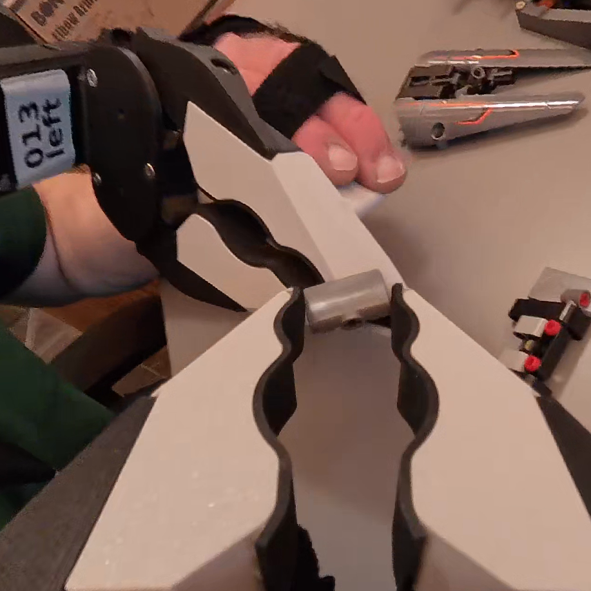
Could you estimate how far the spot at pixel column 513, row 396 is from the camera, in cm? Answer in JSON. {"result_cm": 8.9}
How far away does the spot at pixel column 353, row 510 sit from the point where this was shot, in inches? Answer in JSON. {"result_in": 8.5}
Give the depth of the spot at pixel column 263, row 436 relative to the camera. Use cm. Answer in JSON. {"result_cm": 8.3}
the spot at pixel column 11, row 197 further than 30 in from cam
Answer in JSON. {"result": false}
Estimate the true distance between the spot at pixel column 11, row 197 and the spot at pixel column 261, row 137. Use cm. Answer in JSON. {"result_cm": 32.3}
